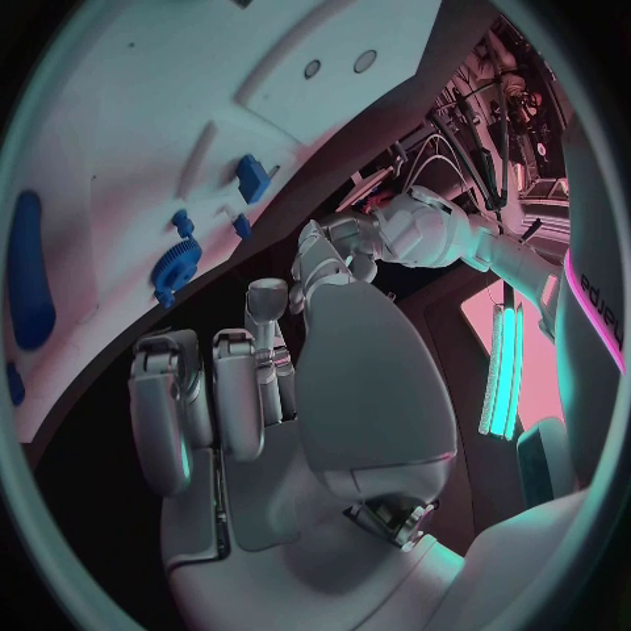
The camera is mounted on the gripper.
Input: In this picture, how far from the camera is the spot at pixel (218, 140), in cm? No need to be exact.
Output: Somewhere near 8 centimetres.
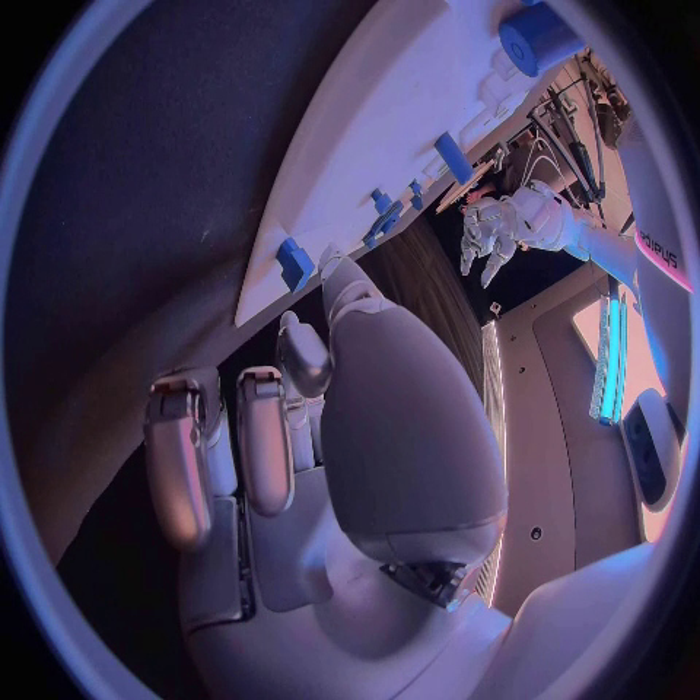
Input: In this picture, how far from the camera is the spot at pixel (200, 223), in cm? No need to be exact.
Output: Somewhere near 7 centimetres.
